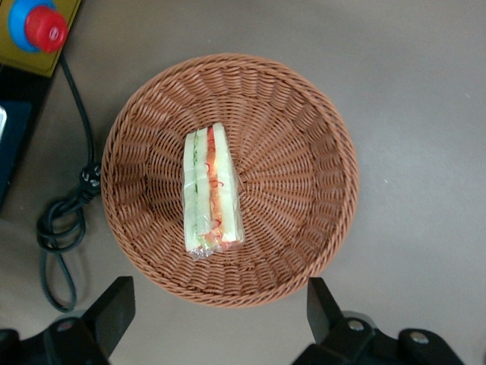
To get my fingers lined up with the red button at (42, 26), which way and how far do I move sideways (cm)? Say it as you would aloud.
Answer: Eighteen centimetres to the left.
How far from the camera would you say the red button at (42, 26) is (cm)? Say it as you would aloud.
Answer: Twenty-nine centimetres.
